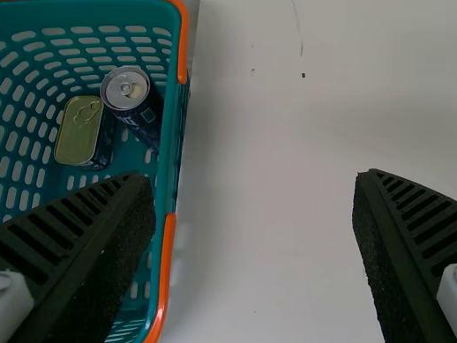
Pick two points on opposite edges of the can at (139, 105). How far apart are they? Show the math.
Actual size ≈ 5.0 cm
Edge pixels: (123, 122), (155, 90)
Size in the image = √((155 − 123)² + (122 − 90)²) = 45 px
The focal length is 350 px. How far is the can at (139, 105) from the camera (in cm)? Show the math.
Depth = focal length × actual size / size in the image = 350 × 5.0 / 45 = 38.9 cm
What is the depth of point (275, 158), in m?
0.360
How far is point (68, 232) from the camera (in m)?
0.084
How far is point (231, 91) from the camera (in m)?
0.386
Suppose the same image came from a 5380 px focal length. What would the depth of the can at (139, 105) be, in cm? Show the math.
Depth = focal length × actual size / size in the image = 5380 × 5.0 / 45 = 597.8 cm
